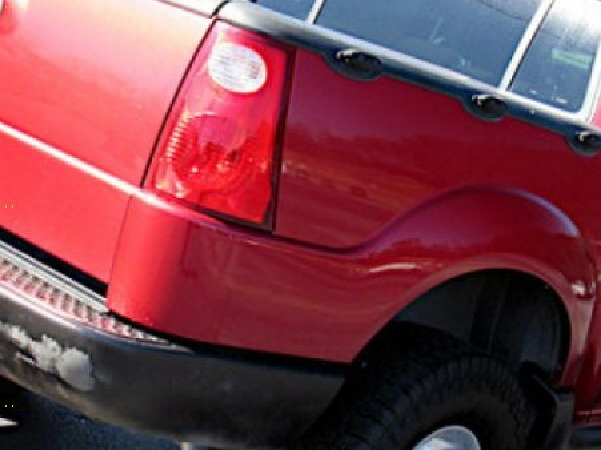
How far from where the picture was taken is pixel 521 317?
3360 mm

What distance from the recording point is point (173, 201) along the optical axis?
2521 millimetres

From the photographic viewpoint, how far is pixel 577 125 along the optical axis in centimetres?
317

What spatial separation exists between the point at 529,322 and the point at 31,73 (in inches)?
61.8

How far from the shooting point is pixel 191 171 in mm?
2515

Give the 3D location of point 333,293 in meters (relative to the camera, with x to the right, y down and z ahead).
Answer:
(0.08, 0.16, 2.65)

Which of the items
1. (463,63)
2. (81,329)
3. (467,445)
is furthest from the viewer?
(463,63)

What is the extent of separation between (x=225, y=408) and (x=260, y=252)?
0.36 m

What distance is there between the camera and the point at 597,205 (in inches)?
130

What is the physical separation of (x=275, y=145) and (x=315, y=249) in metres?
0.26

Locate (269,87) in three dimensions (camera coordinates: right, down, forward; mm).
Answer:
(-65, -296, 2490)

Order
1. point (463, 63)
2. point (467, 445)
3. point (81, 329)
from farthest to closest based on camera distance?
1. point (463, 63)
2. point (467, 445)
3. point (81, 329)

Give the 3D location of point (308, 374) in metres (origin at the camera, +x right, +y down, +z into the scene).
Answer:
(0.02, 0.35, 2.67)

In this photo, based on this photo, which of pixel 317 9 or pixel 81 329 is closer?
pixel 81 329

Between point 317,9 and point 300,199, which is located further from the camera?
point 317,9

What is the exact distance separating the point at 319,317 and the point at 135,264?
0.44m

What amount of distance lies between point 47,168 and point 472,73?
159cm

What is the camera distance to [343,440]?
9.15ft

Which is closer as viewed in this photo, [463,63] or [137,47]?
[137,47]

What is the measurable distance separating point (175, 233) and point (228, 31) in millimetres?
450

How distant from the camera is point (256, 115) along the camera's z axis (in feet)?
8.17

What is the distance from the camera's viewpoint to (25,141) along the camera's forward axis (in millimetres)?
2777

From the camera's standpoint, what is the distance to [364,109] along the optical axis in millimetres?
2618
